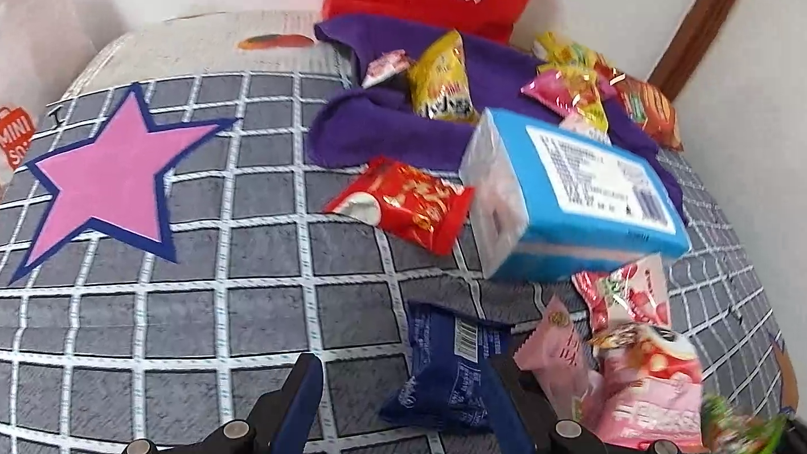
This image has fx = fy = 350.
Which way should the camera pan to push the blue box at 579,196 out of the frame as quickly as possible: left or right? Left.
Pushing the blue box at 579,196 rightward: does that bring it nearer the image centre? No.
